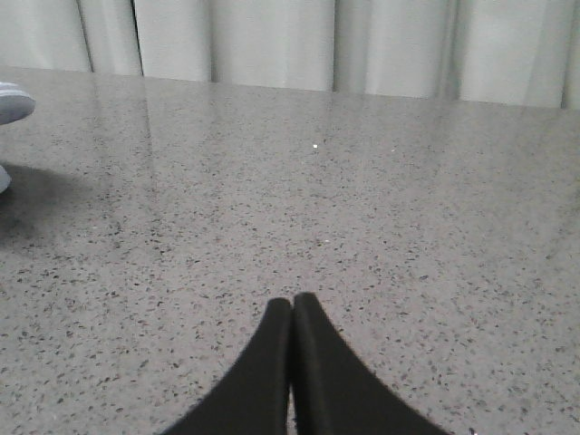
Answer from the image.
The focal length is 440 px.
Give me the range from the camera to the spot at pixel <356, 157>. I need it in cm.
That's 40.6 cm.

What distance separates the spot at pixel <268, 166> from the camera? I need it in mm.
It's 378 mm away.

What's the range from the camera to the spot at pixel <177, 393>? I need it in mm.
Close to 178 mm.

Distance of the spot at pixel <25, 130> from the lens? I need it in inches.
Somewhere near 16.6 in.

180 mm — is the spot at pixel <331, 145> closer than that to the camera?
No

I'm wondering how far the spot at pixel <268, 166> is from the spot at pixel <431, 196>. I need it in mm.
135 mm

